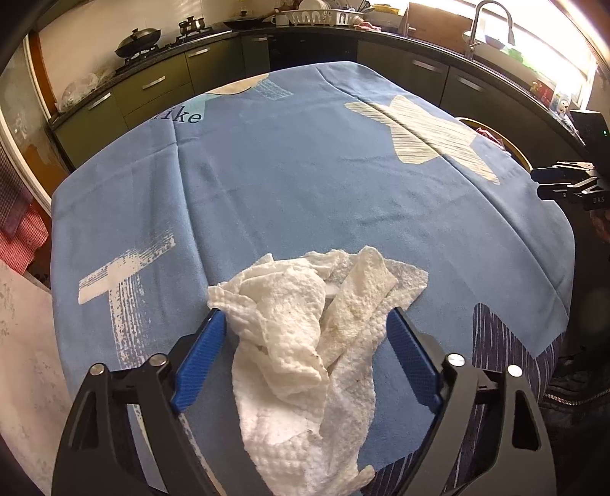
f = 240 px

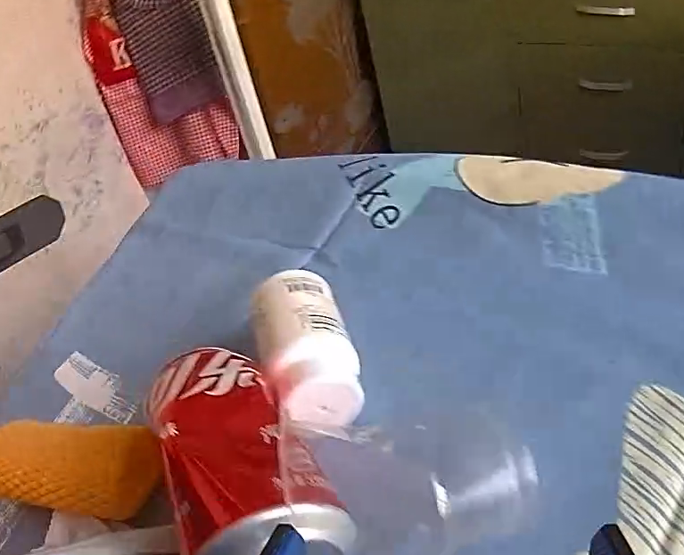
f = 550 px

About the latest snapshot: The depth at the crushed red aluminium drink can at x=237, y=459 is 17.5 centimeters.
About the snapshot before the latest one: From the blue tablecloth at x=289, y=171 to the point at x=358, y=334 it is 14.5 centimeters.
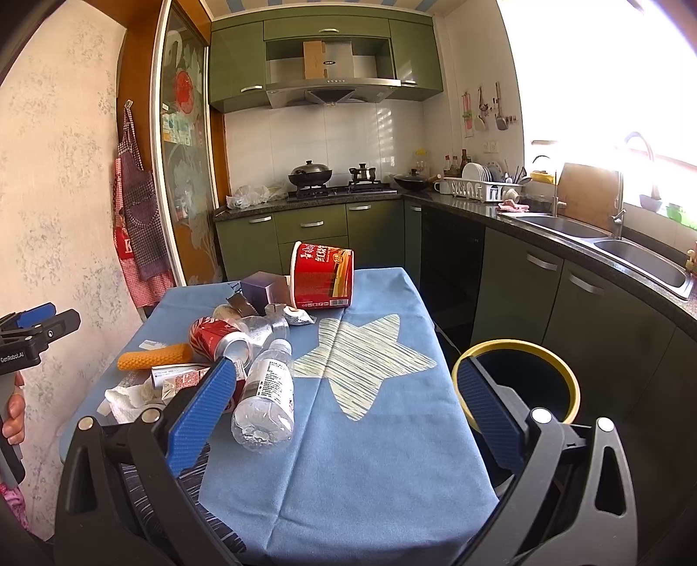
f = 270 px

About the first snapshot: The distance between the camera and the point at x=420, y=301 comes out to 13.2 centimeters.
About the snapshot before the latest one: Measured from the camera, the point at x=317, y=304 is 27.1 centimeters away.
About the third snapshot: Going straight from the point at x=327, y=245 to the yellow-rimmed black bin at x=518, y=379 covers 148.2 centimeters.
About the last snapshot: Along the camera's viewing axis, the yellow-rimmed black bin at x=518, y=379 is 40.8 centimeters out.
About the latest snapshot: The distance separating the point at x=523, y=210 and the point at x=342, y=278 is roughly 100.0 centimeters.
